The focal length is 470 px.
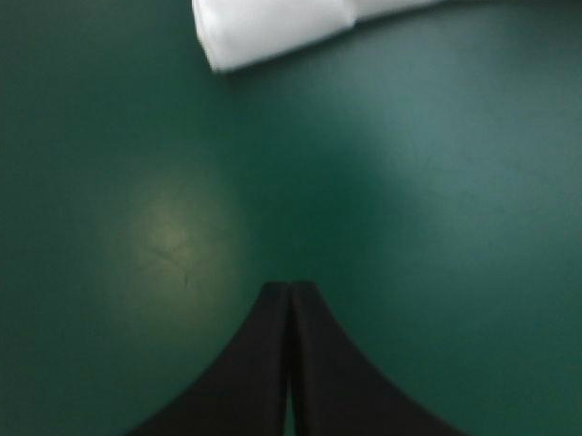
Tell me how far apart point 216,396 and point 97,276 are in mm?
225

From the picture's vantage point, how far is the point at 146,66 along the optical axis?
250 millimetres

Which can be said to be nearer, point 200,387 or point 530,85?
point 200,387

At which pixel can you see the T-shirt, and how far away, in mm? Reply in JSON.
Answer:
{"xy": [274, 27], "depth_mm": 221}

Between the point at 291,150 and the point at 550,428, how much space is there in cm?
19.6

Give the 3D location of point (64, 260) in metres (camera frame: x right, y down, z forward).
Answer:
(-0.131, 0.025, 0.274)

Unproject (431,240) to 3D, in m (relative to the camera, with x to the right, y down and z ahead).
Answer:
(0.072, 0.011, 0.243)

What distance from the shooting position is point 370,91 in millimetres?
236

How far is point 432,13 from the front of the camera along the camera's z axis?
0.741 feet

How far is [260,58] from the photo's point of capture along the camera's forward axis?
0.240 meters

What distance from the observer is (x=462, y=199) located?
0.780ft

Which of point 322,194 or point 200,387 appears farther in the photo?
point 322,194

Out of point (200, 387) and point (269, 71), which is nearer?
point (200, 387)

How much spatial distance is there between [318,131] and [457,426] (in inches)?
6.77

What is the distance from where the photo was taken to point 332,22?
0.224 meters

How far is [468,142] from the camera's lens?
23.3cm

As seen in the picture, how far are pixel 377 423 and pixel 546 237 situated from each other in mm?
207

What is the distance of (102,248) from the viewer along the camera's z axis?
0.882 feet
